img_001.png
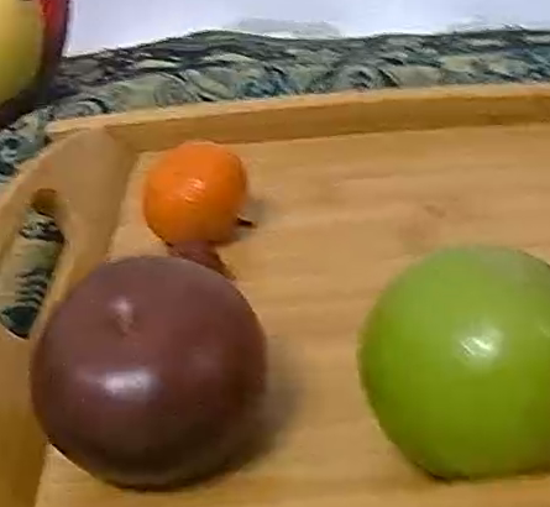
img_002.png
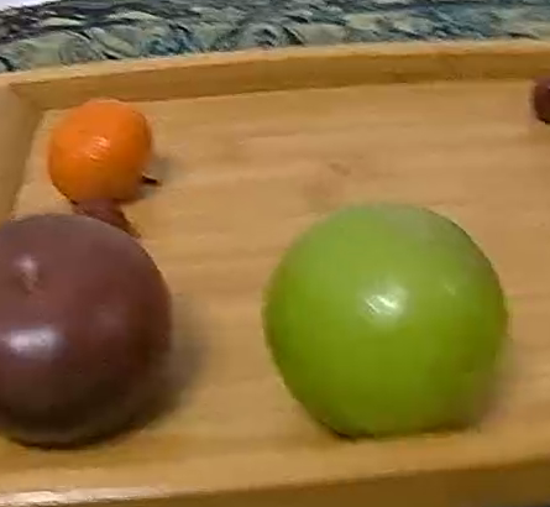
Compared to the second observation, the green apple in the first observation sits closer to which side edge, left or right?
right
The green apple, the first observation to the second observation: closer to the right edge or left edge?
left edge
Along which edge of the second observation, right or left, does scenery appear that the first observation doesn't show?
right
